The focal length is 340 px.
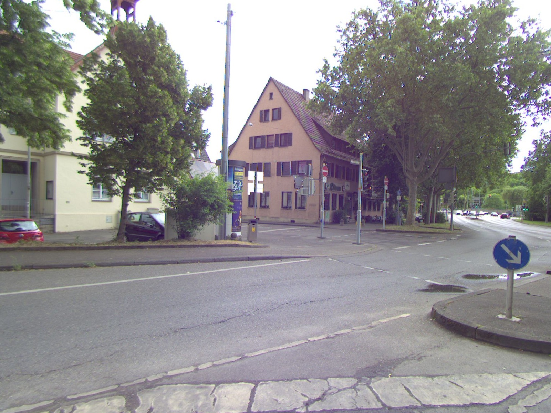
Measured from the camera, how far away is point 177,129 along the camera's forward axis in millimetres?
11218

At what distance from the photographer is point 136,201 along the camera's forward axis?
24.1 m

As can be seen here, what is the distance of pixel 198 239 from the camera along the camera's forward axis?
11.5 metres

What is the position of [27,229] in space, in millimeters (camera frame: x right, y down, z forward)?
(-9070, 813, 12681)

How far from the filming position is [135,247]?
9.73 metres

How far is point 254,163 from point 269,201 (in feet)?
14.9

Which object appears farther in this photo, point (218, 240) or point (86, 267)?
point (218, 240)

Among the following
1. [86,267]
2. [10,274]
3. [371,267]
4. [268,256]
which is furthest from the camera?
[268,256]

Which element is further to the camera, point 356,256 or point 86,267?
point 356,256

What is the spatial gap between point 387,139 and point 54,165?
25.8 metres

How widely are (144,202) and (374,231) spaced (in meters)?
16.3

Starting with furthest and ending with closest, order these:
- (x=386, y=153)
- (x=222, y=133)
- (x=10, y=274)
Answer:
1. (x=386, y=153)
2. (x=222, y=133)
3. (x=10, y=274)

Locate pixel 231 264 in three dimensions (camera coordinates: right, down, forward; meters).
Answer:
(-1.10, 1.41, 8.63)

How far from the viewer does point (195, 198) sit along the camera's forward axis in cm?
1206

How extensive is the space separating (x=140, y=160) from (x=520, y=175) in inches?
3338

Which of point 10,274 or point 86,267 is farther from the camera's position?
point 86,267

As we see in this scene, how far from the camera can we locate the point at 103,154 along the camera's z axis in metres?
9.93

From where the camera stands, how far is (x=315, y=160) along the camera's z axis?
32029 millimetres

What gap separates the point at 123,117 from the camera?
9.86 meters

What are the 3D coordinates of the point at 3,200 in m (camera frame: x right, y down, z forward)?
(-16.76, -0.34, 21.47)

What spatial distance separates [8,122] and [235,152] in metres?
24.4

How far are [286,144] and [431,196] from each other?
22550 millimetres

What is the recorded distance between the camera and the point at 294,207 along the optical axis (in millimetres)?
33402
